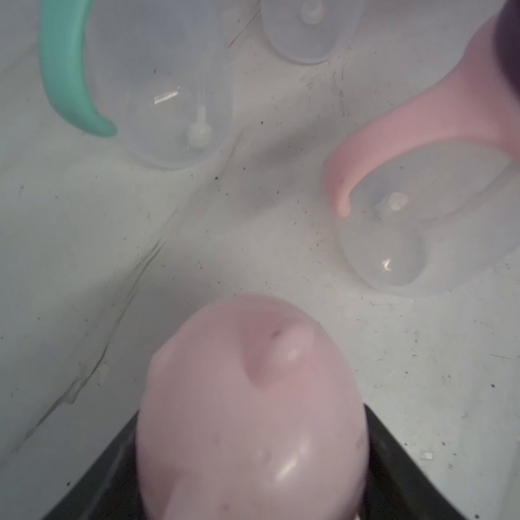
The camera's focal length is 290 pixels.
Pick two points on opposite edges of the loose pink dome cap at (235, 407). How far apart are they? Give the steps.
Real size ≈ 5.5 cm
Endpoints: (140, 407), (363, 407)
Apparent size = 363 − 140 = 223 px
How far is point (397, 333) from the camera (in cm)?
18.3
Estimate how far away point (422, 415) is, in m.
0.169
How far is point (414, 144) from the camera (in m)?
0.094
